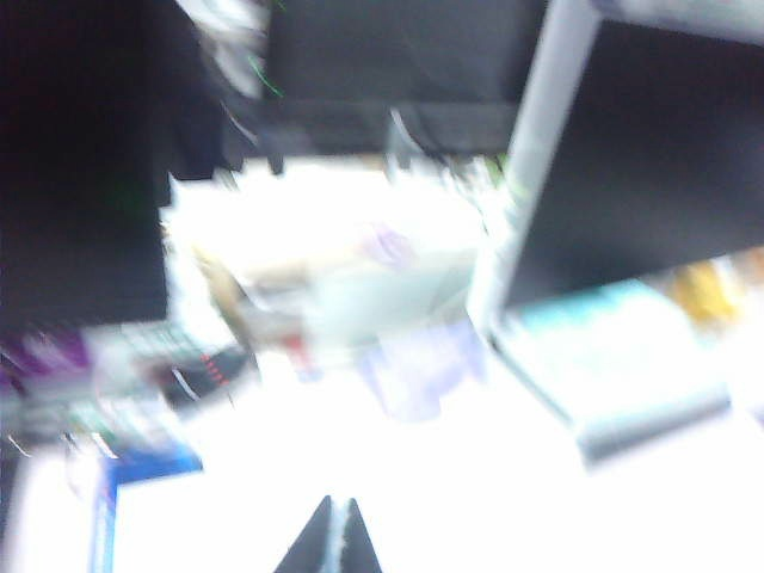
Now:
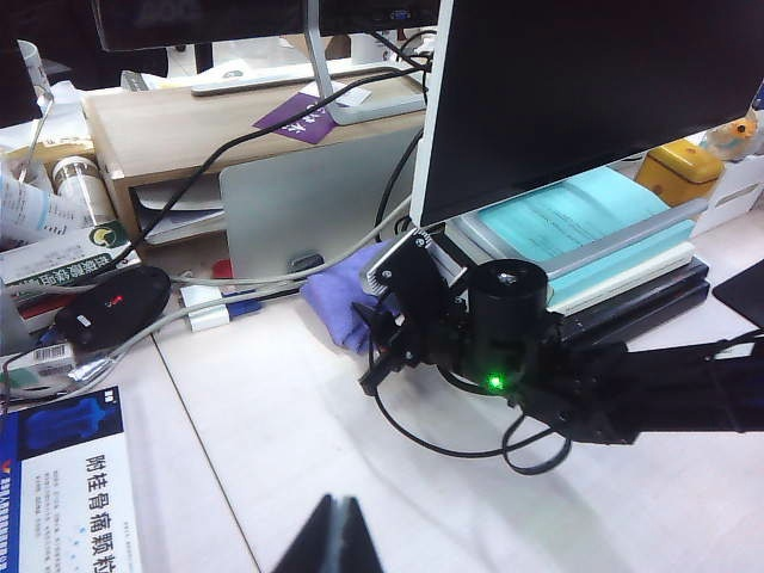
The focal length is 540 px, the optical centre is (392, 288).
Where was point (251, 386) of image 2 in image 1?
[310, 445]
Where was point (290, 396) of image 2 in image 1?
[344, 458]
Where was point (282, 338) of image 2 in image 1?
[338, 406]
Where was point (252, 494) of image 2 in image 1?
hidden
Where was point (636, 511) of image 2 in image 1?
out of view
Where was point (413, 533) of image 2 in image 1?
out of view
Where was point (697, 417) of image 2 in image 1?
moved
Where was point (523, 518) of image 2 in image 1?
out of view
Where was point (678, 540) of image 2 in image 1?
out of view
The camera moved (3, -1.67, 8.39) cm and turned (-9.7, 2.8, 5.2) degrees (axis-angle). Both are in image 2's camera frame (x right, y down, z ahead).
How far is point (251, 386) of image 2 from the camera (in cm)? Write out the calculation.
In image 1: (310, 445)
Lens distortion: small
Without the rotation = (310, 445) rotated by (9.7, -2.8, -5.2) degrees = (296, 358)
Shift in x = 296 - 251 = 45 px
Pixels from centre = 296 - 392 = -96 px
Depth = (focal length · move right - pixels from centre · move ahead) / shift = (540 · 3 - (-96) · 8.39) / 45 = (1620 - (-805.44)) / 45 = 2425.44 / 45 = 53.9 cm
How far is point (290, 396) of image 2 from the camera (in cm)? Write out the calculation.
In image 1: (344, 458)
Lens distortion: small
Without the rotation = (344, 458) rotated by (9.7, -2.8, -5.2) degrees = (331, 367)
Shift in x = 331 - 290 = 41 px
Pixels from centre = 331 - 392 = -61 px
Depth = (focal length · move right - pixels from centre · move ahead) / shift = (540 · 3 - (-61) · 8.39) / 41 = (1620 - (-511.79)) / 41 = 2131.79 / 41 = 52.0 cm
